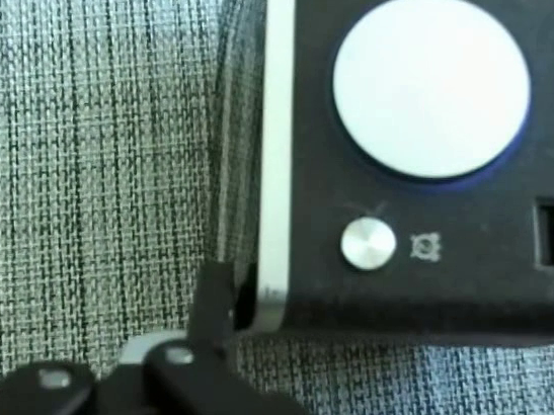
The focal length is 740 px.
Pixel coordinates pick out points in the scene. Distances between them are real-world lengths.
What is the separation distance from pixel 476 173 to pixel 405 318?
0.108 ft

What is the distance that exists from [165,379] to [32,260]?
114 millimetres

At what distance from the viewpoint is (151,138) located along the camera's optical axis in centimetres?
22.1

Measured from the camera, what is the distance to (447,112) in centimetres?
15.2

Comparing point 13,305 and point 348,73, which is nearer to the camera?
point 348,73

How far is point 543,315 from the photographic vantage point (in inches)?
5.82

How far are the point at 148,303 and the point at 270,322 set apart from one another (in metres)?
0.073

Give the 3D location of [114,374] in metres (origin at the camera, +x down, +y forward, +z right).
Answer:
(0.028, 0.123, -0.027)

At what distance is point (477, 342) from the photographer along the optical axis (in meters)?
0.160

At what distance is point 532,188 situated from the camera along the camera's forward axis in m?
0.153

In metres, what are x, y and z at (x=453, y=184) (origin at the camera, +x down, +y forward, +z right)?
(-0.005, 0.152, 0.036)

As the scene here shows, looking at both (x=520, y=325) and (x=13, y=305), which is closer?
(x=520, y=325)

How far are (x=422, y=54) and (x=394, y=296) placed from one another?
0.165ft

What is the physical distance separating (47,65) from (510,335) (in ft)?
0.503

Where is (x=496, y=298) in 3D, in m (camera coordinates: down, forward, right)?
(0.018, 0.148, 0.043)

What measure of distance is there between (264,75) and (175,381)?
7.1 centimetres

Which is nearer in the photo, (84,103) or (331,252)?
(331,252)

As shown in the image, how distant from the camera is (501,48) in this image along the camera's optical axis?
155 millimetres

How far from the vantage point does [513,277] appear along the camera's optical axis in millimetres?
148

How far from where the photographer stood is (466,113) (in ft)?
0.499

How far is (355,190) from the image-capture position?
15.1cm
